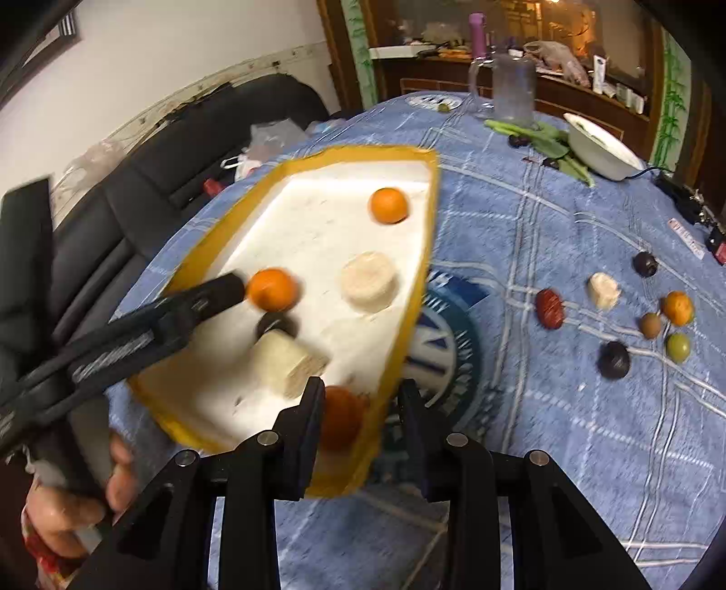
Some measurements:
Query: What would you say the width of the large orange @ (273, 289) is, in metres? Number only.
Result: 0.035
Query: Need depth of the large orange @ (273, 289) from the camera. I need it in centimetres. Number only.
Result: 18.6
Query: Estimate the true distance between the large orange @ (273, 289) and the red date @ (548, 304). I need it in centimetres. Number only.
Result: 18.8
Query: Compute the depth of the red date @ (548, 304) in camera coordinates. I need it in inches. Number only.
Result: 6.1
